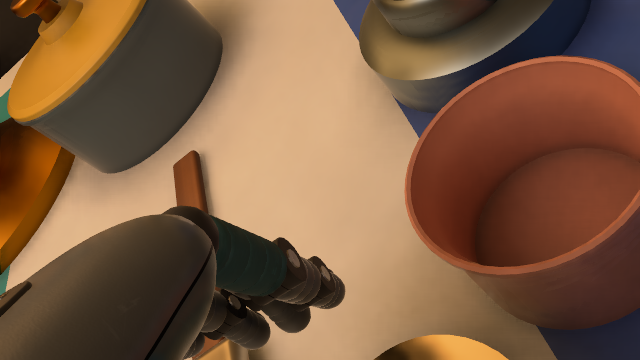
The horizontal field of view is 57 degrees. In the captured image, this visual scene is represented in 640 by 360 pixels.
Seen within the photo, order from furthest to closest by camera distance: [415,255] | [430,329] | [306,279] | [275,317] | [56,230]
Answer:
[56,230]
[415,255]
[430,329]
[275,317]
[306,279]

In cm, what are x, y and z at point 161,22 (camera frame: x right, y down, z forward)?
(-11.9, -11.8, 44.6)

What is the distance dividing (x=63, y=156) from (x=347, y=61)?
0.312 metres

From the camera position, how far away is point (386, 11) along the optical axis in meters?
0.296

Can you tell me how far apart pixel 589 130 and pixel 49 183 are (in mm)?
463

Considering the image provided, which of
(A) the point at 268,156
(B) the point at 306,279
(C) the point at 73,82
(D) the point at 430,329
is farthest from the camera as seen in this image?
(C) the point at 73,82

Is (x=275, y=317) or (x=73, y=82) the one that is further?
(x=73, y=82)

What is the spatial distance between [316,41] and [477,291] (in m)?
0.237

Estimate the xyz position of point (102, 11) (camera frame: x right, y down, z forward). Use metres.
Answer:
(-0.164, -0.127, 0.449)

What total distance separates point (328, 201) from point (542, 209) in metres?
0.119

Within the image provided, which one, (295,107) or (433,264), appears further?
(295,107)

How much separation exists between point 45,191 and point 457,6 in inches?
16.21

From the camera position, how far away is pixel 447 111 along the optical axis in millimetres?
231

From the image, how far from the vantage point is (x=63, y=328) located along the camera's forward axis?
0.298ft

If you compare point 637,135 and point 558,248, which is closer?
point 637,135

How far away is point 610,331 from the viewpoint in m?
0.206

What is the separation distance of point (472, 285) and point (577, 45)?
0.417ft

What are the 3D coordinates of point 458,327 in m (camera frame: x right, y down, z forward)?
(0.056, 0.060, 0.241)

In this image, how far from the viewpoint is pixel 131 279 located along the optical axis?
0.107 m

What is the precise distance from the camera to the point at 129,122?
0.451 meters

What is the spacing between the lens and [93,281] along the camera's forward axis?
103mm

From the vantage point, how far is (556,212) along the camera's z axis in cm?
23.9

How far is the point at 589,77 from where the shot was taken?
20.7 cm
